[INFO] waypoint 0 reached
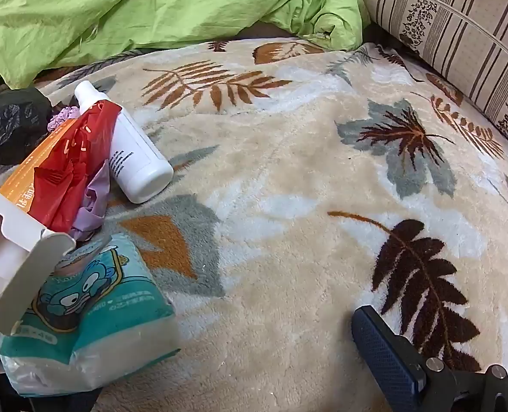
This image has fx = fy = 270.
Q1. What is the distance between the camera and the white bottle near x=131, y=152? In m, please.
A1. Around 0.132 m

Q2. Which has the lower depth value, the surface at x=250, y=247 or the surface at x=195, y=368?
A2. The surface at x=195, y=368

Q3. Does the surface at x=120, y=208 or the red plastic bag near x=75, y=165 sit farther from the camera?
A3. The surface at x=120, y=208

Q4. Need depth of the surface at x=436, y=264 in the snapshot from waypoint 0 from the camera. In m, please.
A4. Around 0.122 m

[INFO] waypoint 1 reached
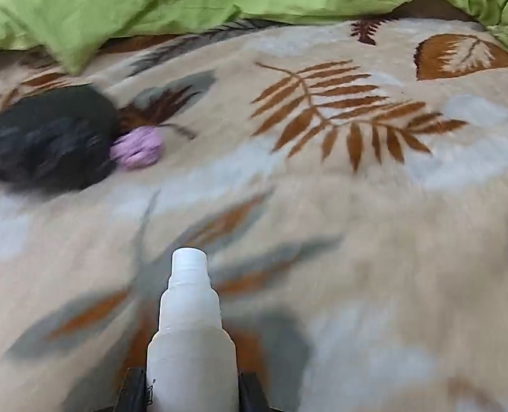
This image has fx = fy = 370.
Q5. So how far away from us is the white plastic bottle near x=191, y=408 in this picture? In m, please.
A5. Around 0.091 m

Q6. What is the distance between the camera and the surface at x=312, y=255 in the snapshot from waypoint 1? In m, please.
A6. Around 0.177 m

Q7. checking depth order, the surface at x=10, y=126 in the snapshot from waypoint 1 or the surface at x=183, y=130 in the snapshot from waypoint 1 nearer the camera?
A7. The surface at x=10, y=126 in the snapshot from waypoint 1

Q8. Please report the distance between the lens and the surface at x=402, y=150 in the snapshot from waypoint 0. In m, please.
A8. Around 0.195 m

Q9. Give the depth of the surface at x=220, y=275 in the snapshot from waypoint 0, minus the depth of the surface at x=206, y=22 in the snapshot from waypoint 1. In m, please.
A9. -0.292 m

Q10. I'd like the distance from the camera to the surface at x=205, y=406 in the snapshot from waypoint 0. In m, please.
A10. Around 0.075 m

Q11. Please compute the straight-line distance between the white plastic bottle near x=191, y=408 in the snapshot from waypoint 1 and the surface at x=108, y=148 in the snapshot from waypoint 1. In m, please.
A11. Around 0.189 m

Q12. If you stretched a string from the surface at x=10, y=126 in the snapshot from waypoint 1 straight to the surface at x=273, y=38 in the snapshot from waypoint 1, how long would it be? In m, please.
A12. Around 0.267 m

